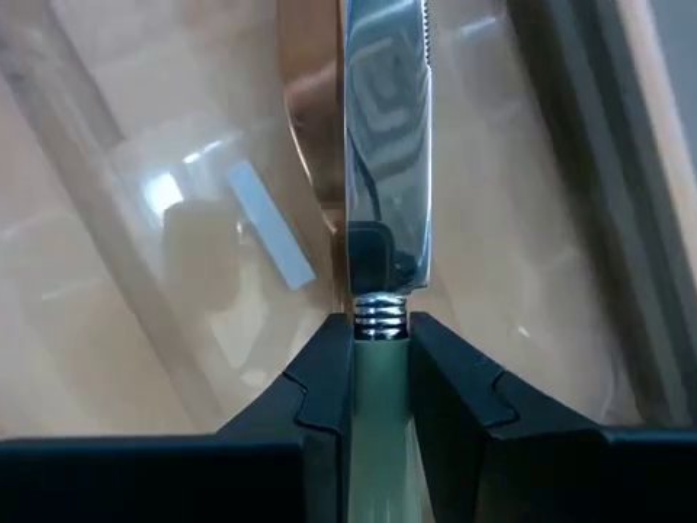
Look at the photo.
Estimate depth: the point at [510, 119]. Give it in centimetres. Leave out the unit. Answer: 15.5
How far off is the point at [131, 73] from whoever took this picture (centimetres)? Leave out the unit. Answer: 14.2
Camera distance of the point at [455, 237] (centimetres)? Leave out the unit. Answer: 16.1
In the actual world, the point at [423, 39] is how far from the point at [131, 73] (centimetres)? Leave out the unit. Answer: 9.3
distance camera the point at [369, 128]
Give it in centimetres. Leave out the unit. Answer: 9.9
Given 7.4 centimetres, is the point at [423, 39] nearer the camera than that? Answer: No.
